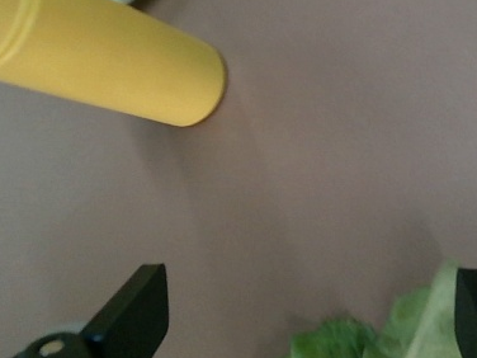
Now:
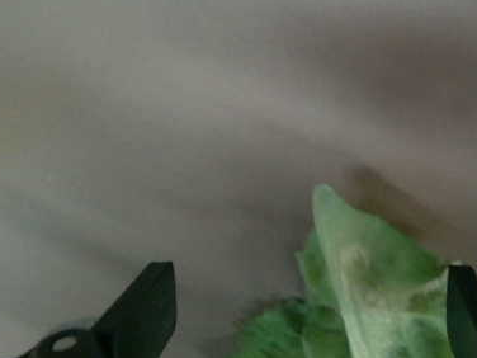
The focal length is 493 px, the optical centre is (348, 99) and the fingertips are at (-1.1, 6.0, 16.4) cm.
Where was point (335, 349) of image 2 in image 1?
out of view
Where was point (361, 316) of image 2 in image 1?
[423, 347]
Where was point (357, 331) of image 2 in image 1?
[413, 356]
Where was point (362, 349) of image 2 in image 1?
out of view
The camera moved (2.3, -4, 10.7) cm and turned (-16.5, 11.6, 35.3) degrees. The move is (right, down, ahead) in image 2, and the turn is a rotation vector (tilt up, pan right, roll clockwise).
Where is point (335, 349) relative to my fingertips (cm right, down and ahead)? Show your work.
Match in image 1: out of view, so can't triangulate
Depth ≈ 16.6 cm
Right of the camera = (x - centre x) * depth / focal length = (335 - 348) * 16.6 / 493 = -0.4 cm
Down from the camera = (y - centre y) * depth / focal length = (349 - 99) * 16.6 / 493 = 8.4 cm
Offset = (right, down, depth) - fingertips = (-0.4, 8.4, 16.6) - (-1.1, 6.0, 16.4) = (0.7, 2.4, 0.2) cm
Between the fingers? no
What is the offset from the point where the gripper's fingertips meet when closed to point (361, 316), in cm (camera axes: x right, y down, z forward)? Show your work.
Match in image 1: (423, 347)
Lens distortion: small
Without the rotation = (423, 347) rotated by (16.5, -11.6, -35.3) degrees = (401, 142)
Parallax in y = 142 - 316 = -174 px
Pixels from centre = 142 - 99 = 43 px
Depth = (focal length * move down - pixels from centre * move ahead) / parallax = (493 * (-4) - 43 * 10.7) / (-174) = (-1972 - 460.1) / (-174) = -2432.1 / (-174) = 14.0 cm
Right of the camera = (x - centre x) * depth / focal length = (361 - 348) * 14.0 / 493 = 0.4 cm
Down from the camera = (y - centre y) * depth / focal length = (316 - 99) * 14.0 / 493 = 6.2 cm
Offset = (right, down, depth) - fingertips = (0.4, 6.2, 14.0) - (-1.1, 6.0, 16.4) = (1.5, 0.2, -2.4) cm
Between the fingers? yes
